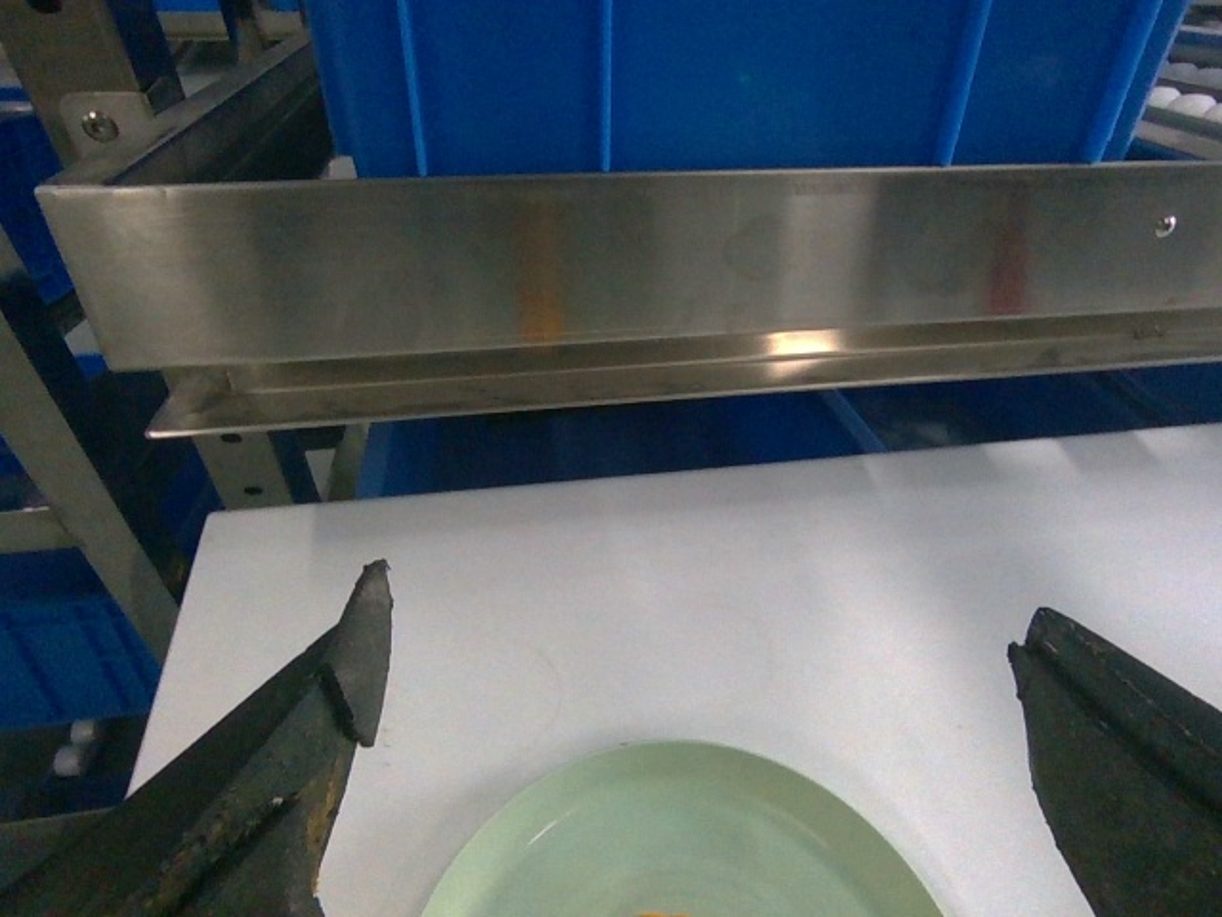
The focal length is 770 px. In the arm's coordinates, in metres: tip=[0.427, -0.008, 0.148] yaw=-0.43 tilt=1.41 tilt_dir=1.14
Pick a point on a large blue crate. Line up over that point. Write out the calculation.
Large blue crate: pixel (443, 86)
Spot straight below the gripper: below the image
Gap right in the image: about -0.072 m
Gap up in the image: about 0.238 m
Image right, in the arm's axes = (cos(yaw), sin(yaw)) = (cos(-0.43), sin(-0.43)) = (0.909, -0.417)
Image up, in the arm's axes = (-sin(yaw), cos(yaw)) = (0.417, 0.909)
Move = gap right * image right + gap up * image up = -0.072 * (0.909, -0.417) + 0.238 * (0.417, 0.909) = (0.034, 0.246) m
New position = tip + move = (0.427, -0.008) + (0.034, 0.246) = (0.461, 0.238) m
Length of the move = sqrt(0.034^2 + 0.246^2) = 0.248 m
Lined up before moving (within 0.02 m)? 0.248 >= 0.02, so no
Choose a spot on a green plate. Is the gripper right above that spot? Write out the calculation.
Green plate: pixel (694, 830)
Spot straight below the gripper: below the image
Gap right in the image: about 0.018 m
Gap up in the image: about 0.073 m
Image right, in the arm's axes = (cos(yaw), sin(yaw)) = (cos(-0.43), sin(-0.43)) = (0.909, -0.417)
Image up, in the arm's axes = (-sin(yaw), cos(yaw)) = (0.417, 0.909)
Move = gap right * image right + gap up * image up = 0.018 * (0.909, -0.417) + 0.073 * (0.417, 0.909) = (0.047, 0.059) m
New position = tip + move = (0.427, -0.008) + (0.047, 0.059) = (0.474, 0.051) m
Length of the move = sqrt(0.047^2 + 0.059^2) = 0.075 m
Lined up (within 0.02 m)? 0.075 >= 0.02, so no
